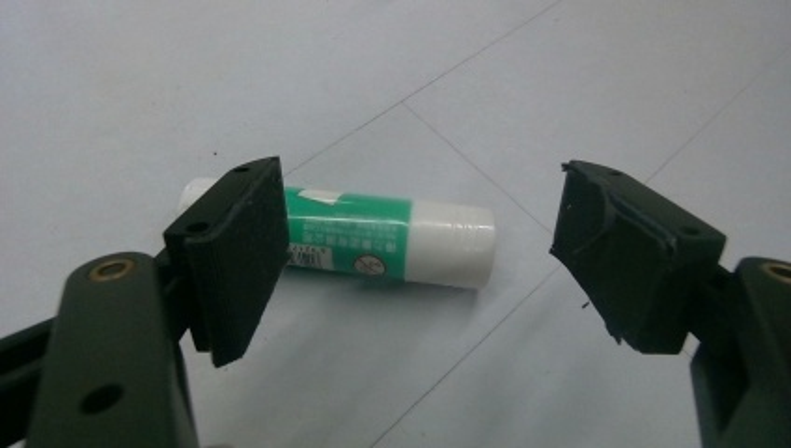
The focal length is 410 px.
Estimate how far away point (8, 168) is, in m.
0.155
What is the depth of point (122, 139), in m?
0.163
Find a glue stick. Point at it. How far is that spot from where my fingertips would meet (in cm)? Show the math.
Where the fingertips would meet: at (413, 206), depth ≈ 10.8 cm
Glue stick: at (374, 241), depth ≈ 11.9 cm
Forward = object depth − fingertip depth = 11.9 − 10.8 = 1.1 cm
Right of the fingertips ≈ -1.1 cm
Down from the fingertips ≈ 1.0 cm
Distance = √(forward² + right² + down²) = √(1.1² + (-1.1)² + 1.0²) = 1.8 cm
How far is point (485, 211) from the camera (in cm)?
12.7
